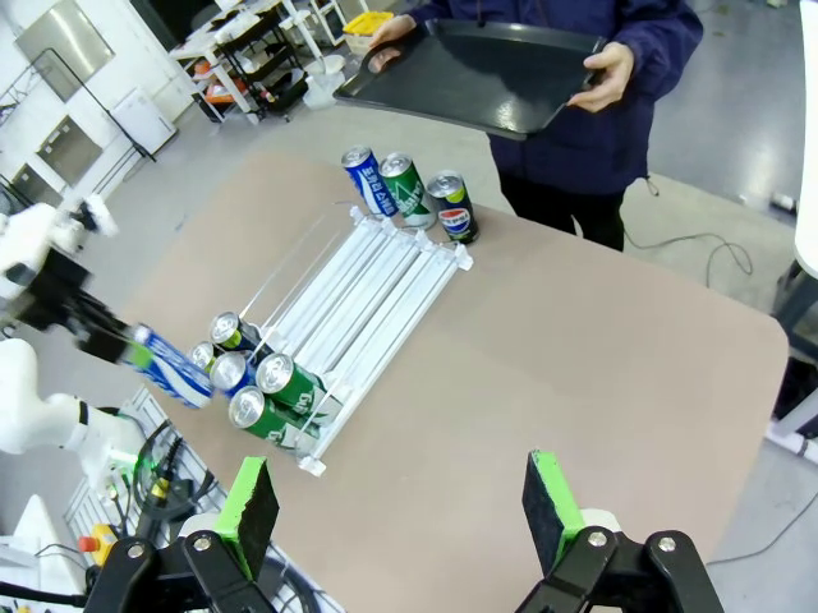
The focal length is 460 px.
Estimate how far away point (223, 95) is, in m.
2.850
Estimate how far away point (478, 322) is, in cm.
62.4
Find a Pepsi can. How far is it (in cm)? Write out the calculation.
Pixel: (447, 185)
Edges: (439, 213), (470, 201)
Size in pixels = √((470 − 439)² + (213 − 201)²) = 33 px
Real size ≈ 4.7 cm
Distance from the camera = focal length × real size / size in pixels = 460 × 4.7 / 33 = 65.5 cm
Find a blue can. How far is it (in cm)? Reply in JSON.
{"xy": [359, 160], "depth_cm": 68.4}
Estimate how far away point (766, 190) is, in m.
1.500
